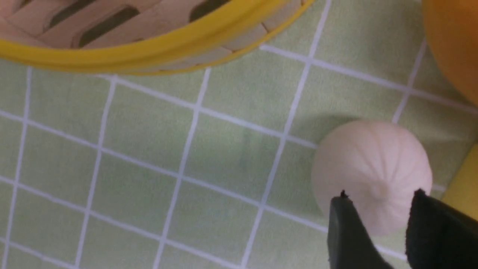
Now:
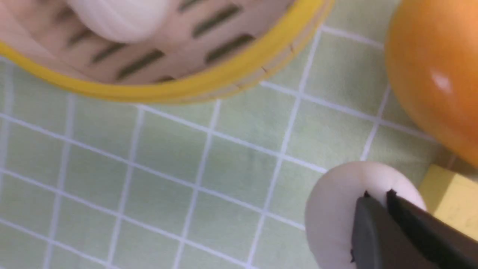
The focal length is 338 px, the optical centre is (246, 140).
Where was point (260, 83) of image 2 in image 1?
[260, 46]
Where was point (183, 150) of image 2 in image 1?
[163, 131]
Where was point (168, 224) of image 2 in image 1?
[147, 222]
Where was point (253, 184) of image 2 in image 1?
[250, 172]
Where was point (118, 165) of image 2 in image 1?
[84, 150]
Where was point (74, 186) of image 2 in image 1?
[31, 176]
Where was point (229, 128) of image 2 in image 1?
[220, 103]
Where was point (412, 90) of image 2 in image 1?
[462, 47]
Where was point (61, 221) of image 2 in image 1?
[18, 218]
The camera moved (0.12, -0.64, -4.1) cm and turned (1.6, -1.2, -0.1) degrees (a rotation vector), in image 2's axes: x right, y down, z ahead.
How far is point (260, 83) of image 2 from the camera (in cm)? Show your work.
In image 1: (260, 46)
Lens distortion: small
Without the rotation = (260, 46) rotated by (-1.6, 1.2, 0.1) degrees = (267, 56)
Shift in y = 56 − 83 = -27 px
Pixels from centre = 56 − 140 = -84 px
Depth = (focal length × move down − pixels from centre × move ahead) ÷ shift = (338 × (-0.64) − (-84) × (-4.1)) ÷ (-27) = (-216.32 − 344.4) ÷ (-27) = -560.72 ÷ (-27) = 20.8 cm
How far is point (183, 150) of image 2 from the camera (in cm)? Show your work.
In image 1: (163, 131)
Lens distortion: small
Without the rotation = (163, 131) rotated by (-1.6, 1.2, 0.1) degrees = (171, 140)
Shift in x = 171 − 183 = -12 px
Pixels from centre = 171 − 246 = -75 px
Depth = (focal length × move right − pixels from centre × move ahead) ÷ shift = (338 × 0.12 − (-75) × (-4.1)) ÷ (-12) = (40.56 − 307.5) ÷ (-12) = -266.94 ÷ (-12) = 22.2 cm
